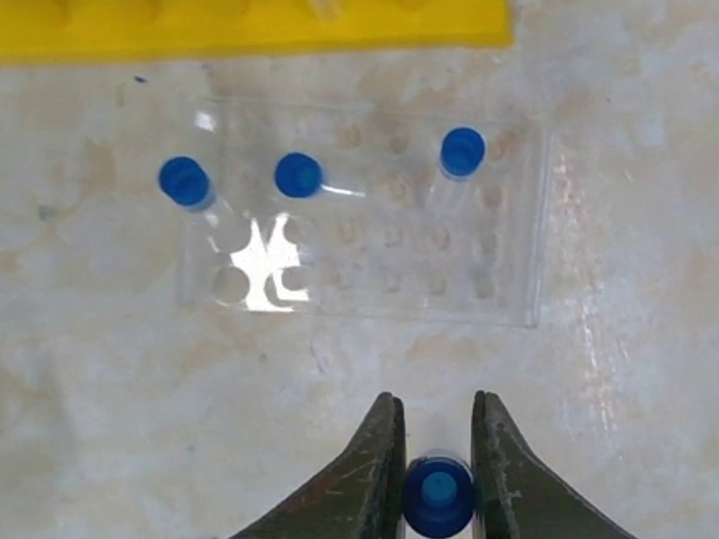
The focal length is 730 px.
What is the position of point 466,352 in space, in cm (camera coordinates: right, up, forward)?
(4.6, -3.5, 30.3)

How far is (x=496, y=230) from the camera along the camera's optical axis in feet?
0.972

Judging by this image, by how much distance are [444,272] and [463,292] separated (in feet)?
0.038

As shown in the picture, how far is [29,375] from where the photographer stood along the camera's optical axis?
315 mm

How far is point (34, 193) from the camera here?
306 mm

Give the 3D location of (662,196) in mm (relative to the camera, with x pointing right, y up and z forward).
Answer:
(127, 31, 290)

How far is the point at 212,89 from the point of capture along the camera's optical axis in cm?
29.7

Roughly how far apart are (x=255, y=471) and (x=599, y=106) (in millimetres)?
210

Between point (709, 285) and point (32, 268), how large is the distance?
27.9 centimetres

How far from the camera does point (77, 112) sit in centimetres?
30.1

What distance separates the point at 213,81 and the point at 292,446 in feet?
0.498

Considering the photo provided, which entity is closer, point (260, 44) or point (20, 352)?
point (260, 44)

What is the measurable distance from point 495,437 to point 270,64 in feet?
0.715

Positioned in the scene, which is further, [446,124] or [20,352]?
[20,352]

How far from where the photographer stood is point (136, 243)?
12.04 inches

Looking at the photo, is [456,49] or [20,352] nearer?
[456,49]

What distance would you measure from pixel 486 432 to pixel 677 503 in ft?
0.788

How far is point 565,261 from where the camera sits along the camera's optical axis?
296 mm

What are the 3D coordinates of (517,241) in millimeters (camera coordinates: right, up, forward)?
(66, 11, 296)

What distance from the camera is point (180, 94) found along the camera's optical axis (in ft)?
0.976

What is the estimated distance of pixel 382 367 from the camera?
30.6cm
